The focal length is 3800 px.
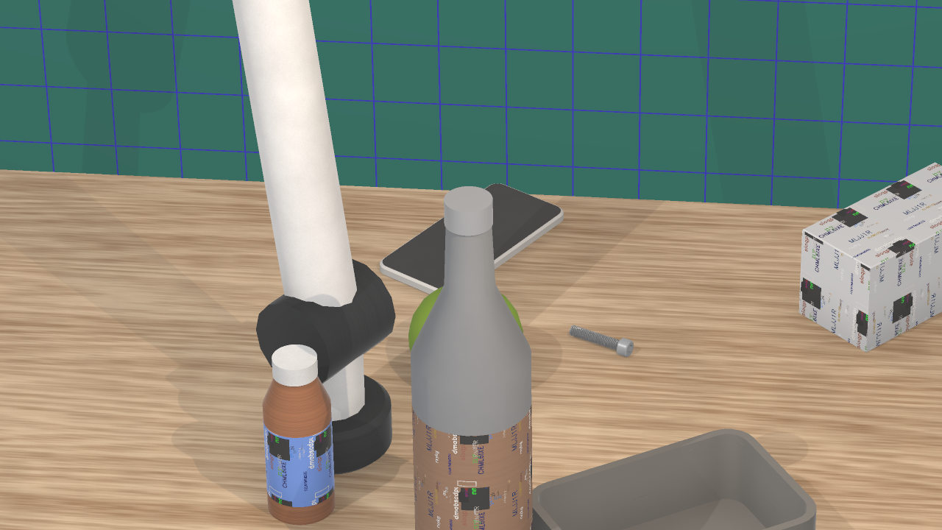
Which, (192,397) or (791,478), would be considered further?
(192,397)

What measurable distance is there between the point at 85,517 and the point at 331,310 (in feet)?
0.72

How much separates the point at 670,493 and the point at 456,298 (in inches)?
10.68

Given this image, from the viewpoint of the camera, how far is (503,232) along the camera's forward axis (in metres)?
2.83

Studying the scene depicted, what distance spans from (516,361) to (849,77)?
76.7cm

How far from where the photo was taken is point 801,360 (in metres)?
2.70

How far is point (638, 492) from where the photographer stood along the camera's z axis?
99.30 inches

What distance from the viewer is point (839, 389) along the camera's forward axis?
2.67 meters

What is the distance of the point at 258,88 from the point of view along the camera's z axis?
8.099 ft

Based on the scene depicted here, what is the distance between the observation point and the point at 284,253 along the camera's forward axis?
252.7cm

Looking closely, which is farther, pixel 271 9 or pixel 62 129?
pixel 62 129

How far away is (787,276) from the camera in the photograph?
9.158 ft

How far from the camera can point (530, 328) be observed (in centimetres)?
273.9

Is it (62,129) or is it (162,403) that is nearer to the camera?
(162,403)

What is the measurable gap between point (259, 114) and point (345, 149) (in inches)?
25.98

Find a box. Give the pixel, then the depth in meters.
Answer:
(876, 263), 2.672 meters

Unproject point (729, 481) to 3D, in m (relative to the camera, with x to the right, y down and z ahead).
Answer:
(0.174, 0.145, 2.552)

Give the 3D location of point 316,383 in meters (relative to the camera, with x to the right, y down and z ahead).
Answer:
(-0.102, 0.078, 2.505)
